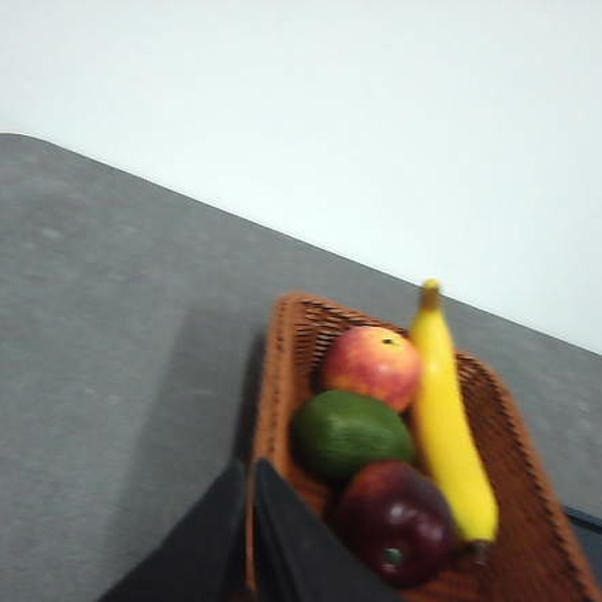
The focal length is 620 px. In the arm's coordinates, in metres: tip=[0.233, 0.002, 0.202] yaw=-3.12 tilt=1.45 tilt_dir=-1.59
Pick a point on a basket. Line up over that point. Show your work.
Basket: pixel (534, 567)
Spot straight below the gripper: below the picture
Offset right in the picture ≈ 0.220 m
Offset up in the picture ≈ 0.158 m
Picture right, in the arm's axes = (cos(yaw), sin(yaw)) = (cos(-3.12), sin(-3.12)) = (-1.000, -0.022)
Picture up, in the arm's axes = (-sin(yaw), cos(yaw)) = (0.022, -1.000)
Move = offset right * picture right + offset up * picture up = 0.220 * (-1.000, -0.022) + 0.158 * (0.022, -1.000) = (-0.217, -0.163) m
Target = tip + move = (0.233, 0.002) + (-0.217, -0.163) = (0.016, -0.161) m
Distance to move = sqrt((-0.217)^2 + (-0.163)^2) = 0.271 m
Lined up before moving (within 0.02 m)? 0.271 >= 0.02, so no
